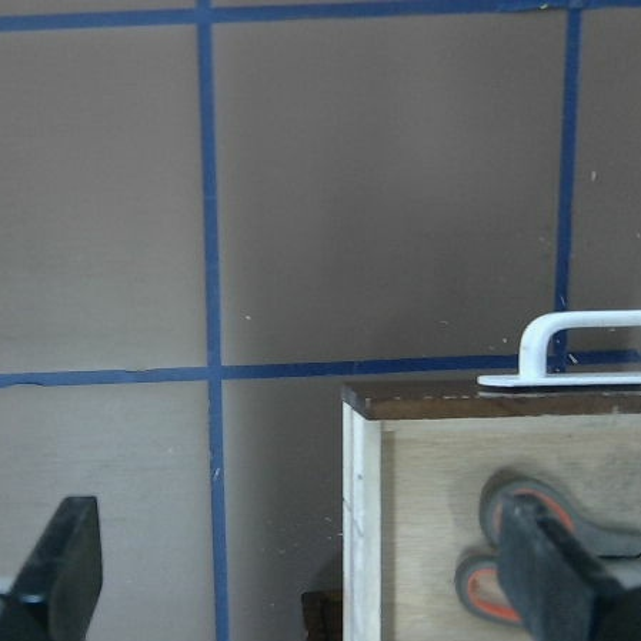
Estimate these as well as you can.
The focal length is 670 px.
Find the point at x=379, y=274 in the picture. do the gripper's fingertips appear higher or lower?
Lower

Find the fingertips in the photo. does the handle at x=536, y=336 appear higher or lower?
Higher

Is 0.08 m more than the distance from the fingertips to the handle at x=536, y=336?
Nope

